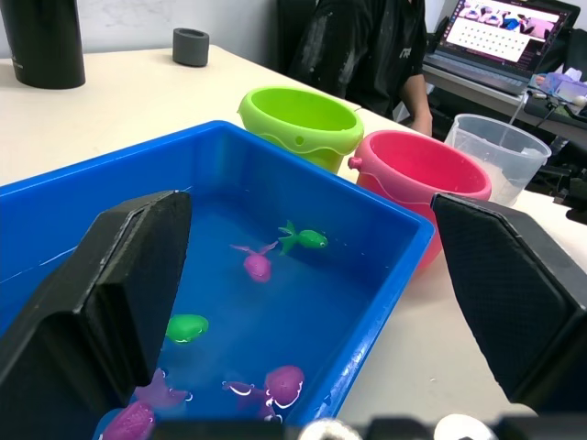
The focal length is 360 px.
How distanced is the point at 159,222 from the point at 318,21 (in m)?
1.01

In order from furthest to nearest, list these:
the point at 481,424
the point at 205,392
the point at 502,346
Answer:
the point at 205,392
the point at 502,346
the point at 481,424

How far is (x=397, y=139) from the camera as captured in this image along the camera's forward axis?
0.36 m

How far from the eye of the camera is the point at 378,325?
179 millimetres

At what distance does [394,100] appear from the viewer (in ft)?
3.48

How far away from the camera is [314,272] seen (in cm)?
29.4

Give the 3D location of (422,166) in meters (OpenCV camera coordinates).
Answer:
(0.137, -0.054, 0.369)

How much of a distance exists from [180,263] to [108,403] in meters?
0.03

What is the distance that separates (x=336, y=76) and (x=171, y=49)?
0.42 meters

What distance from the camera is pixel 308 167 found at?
0.967 feet

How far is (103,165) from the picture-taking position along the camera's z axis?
0.23 metres

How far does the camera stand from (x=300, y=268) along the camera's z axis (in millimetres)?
294

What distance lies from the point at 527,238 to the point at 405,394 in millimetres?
206

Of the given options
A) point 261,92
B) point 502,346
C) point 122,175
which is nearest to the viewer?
point 502,346

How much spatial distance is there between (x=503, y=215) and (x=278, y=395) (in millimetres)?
164

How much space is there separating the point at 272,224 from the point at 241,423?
28.4 centimetres

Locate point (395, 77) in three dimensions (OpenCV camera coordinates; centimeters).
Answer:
(30.2, -40.2, 101.7)

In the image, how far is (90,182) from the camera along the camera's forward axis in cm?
23.2

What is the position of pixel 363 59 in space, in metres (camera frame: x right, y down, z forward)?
(0.201, -0.433, 0.971)

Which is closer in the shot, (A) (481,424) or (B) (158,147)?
(A) (481,424)

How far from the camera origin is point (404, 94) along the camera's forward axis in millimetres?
1074

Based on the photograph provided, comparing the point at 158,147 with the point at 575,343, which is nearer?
the point at 575,343

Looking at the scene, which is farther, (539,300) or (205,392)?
(205,392)
